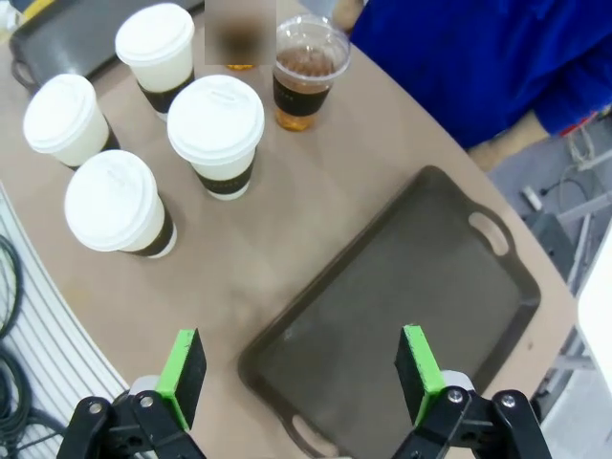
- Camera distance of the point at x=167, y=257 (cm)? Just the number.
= 42
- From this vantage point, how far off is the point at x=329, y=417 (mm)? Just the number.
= 401
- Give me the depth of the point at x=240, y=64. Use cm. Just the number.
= 45
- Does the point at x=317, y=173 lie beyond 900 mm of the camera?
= nope
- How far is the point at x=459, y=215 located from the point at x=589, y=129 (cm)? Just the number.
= 244
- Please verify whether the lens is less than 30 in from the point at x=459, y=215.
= yep
